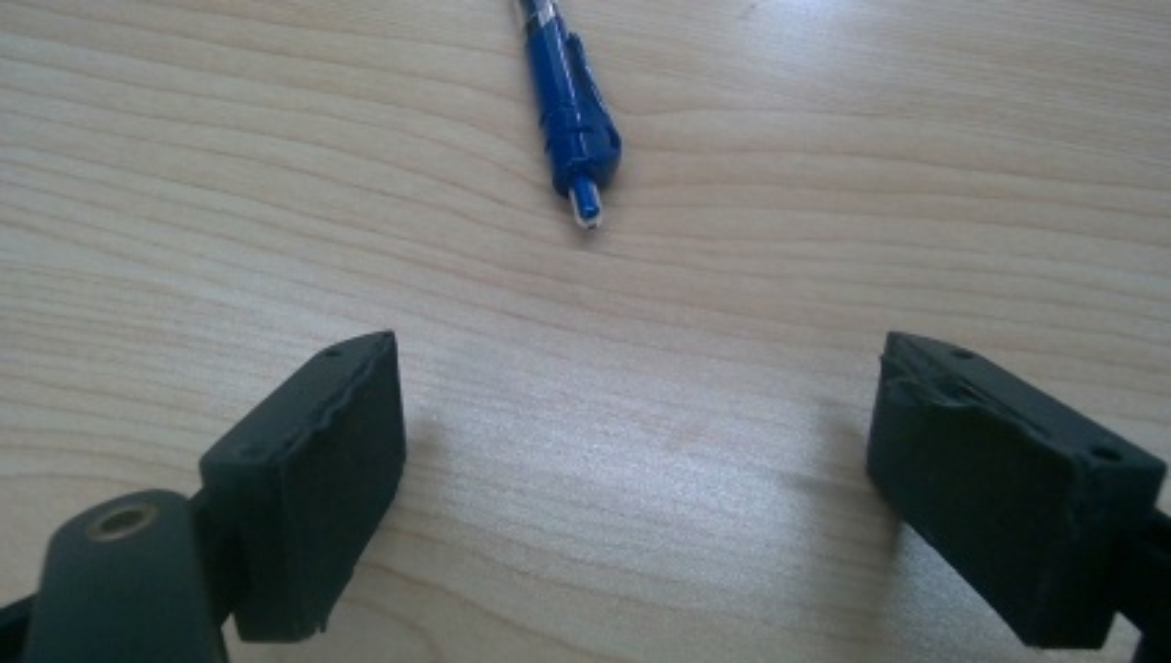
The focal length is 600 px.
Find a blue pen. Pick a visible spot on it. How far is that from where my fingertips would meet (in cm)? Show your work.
Where the fingertips would meet: pixel (631, 366), depth ≈ 11.2 cm
Blue pen: pixel (584, 142), depth ≈ 12.6 cm
Forward = object depth − fingertip depth = 12.6 − 11.2 = 1.4 cm
Right of the fingertips ≈ -0.9 cm
Down from the fingertips ≈ -4.6 cm
Total distance = √(forward² + right² + down²) = √(1.4² + (-0.9)² + (-4.6)²) = 4.9 cm
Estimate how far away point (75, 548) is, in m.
0.054
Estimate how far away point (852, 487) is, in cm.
10.2
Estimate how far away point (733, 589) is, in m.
0.094
